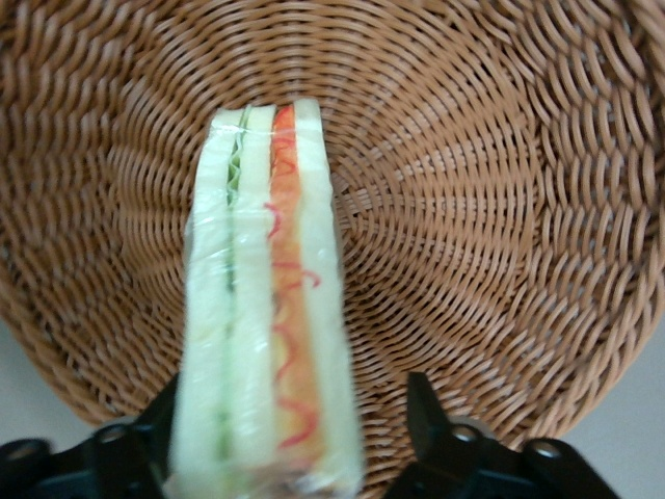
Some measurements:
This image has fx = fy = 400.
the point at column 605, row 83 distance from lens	6.0 inches
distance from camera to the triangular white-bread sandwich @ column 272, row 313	5.0 inches
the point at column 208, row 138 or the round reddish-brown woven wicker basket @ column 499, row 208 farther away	The round reddish-brown woven wicker basket @ column 499, row 208
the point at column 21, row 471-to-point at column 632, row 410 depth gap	5.1 inches
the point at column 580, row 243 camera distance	7.0 inches
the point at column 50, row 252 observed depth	7.5 inches
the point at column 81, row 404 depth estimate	7.5 inches
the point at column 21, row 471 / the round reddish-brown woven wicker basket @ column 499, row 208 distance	7.6 inches
